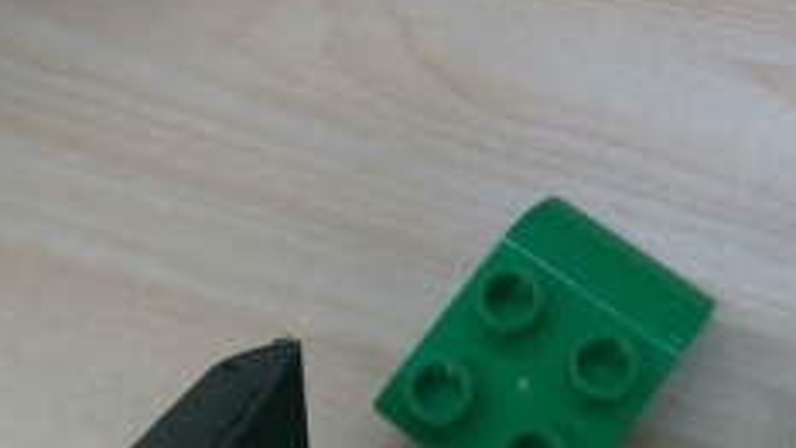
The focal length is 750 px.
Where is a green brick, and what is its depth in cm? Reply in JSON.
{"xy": [544, 371], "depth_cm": 10.5}
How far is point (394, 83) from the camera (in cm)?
14.3
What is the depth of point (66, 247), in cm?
14.2
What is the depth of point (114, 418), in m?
0.13
